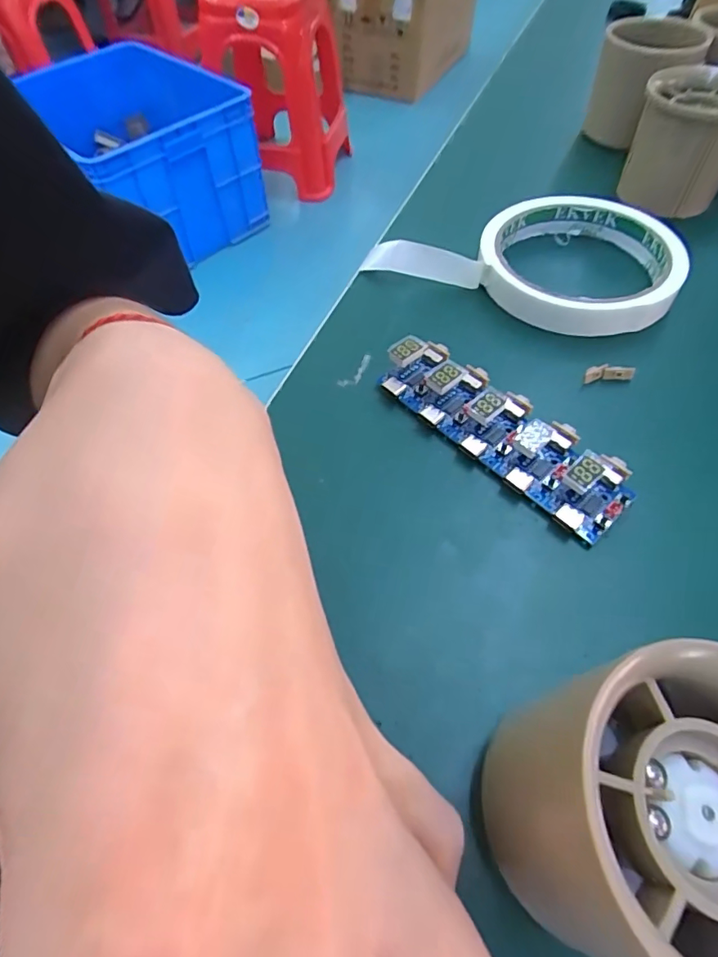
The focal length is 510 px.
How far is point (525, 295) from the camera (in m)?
0.250
